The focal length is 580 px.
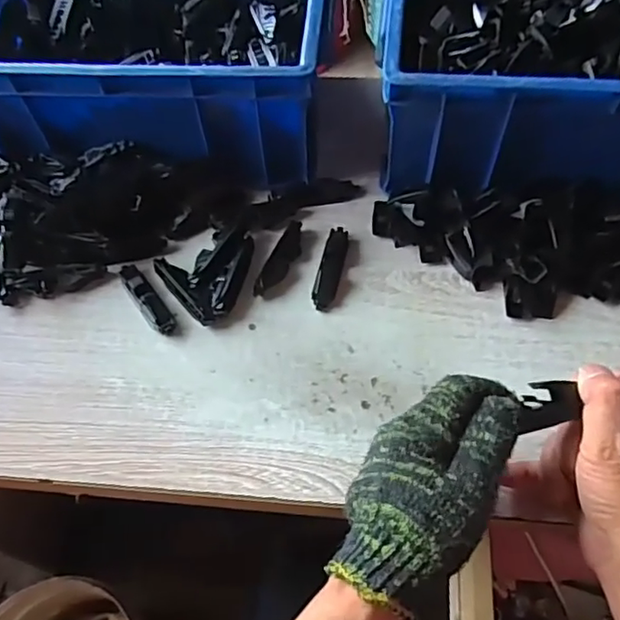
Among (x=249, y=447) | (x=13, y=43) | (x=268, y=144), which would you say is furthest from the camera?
(x=13, y=43)

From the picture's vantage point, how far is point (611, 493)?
12.28 inches

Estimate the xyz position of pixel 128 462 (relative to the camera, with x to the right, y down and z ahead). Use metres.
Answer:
(-0.133, 0.111, 0.415)

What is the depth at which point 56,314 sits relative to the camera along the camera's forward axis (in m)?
0.489

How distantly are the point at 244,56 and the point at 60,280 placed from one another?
26.5 centimetres

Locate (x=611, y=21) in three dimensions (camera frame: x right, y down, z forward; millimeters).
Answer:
(230, -219, 461)

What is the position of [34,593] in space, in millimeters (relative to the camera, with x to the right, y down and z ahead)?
(-421, 434, 857)

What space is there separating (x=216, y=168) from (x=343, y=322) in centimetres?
18.5

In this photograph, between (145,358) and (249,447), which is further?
(145,358)

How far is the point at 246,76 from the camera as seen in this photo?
0.452 metres

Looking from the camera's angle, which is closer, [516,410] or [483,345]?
[516,410]

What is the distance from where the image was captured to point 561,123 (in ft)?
1.497

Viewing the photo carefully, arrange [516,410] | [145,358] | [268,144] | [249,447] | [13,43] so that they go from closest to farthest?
1. [516,410]
2. [249,447]
3. [145,358]
4. [268,144]
5. [13,43]

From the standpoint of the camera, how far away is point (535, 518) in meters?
0.377

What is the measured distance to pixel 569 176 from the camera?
491 millimetres

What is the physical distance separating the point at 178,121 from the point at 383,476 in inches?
13.23

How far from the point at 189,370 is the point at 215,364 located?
0.020 metres

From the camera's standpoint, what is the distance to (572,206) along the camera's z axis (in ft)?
1.604

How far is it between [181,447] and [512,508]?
0.773 ft

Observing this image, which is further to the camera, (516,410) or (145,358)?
(145,358)

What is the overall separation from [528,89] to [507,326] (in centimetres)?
17.5

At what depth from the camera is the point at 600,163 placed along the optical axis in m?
0.480

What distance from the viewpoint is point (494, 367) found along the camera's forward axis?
1.462ft
